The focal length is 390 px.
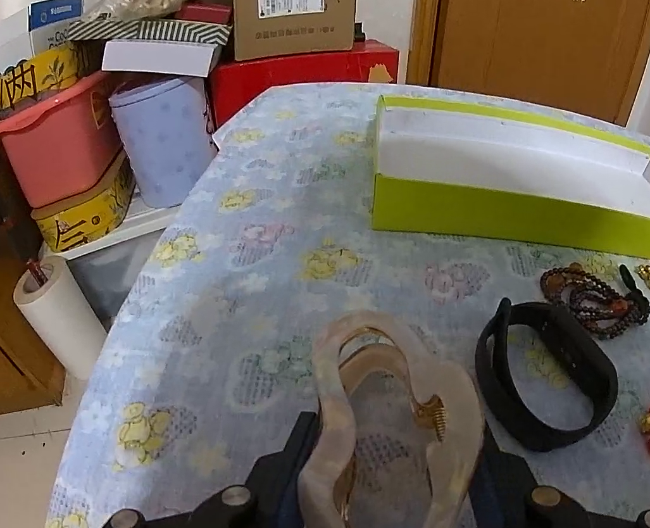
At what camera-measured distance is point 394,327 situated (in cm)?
12.5

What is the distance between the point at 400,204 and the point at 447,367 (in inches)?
4.48

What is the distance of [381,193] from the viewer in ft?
0.65

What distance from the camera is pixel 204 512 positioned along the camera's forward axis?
0.222 feet

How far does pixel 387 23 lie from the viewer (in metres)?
0.84

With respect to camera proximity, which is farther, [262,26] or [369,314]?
[262,26]

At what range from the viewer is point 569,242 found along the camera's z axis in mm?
197

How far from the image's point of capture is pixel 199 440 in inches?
5.01

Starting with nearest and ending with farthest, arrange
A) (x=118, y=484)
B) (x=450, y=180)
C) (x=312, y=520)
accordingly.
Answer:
(x=312, y=520) < (x=118, y=484) < (x=450, y=180)

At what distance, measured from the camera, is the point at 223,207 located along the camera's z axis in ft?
0.79

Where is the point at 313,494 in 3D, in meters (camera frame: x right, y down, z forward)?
(-0.004, 0.053, 0.079)

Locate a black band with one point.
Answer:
(547, 386)

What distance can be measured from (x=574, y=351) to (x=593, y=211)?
0.10 meters

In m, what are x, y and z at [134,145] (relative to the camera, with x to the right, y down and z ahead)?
(-0.370, -0.235, 0.664)

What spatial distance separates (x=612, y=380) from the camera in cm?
11.7

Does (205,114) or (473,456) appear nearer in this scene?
(473,456)

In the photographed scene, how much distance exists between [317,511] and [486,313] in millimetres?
121

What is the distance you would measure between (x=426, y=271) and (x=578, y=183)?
7.16 inches
